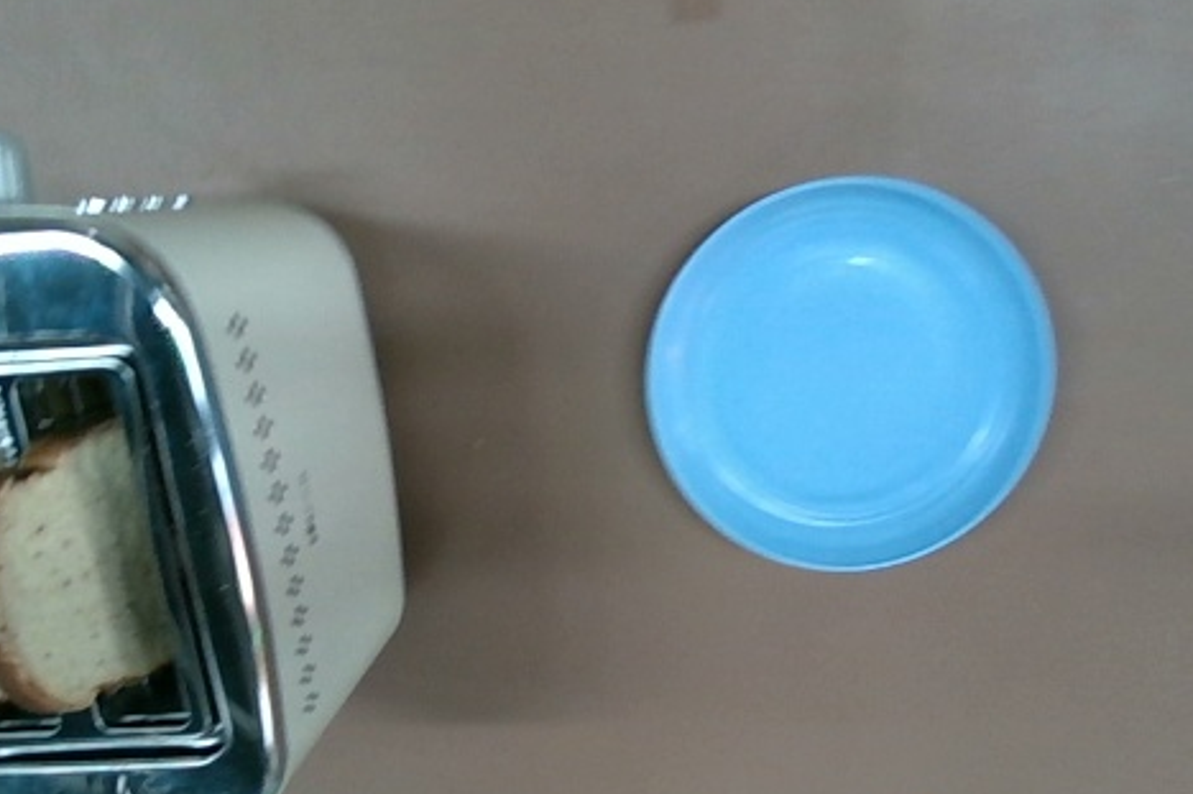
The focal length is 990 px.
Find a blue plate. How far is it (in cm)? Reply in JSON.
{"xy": [851, 361], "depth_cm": 50.2}
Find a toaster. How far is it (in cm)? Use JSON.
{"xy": [197, 322], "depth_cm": 34.6}
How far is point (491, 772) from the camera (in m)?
0.59
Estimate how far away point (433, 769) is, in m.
0.59
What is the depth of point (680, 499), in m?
0.54
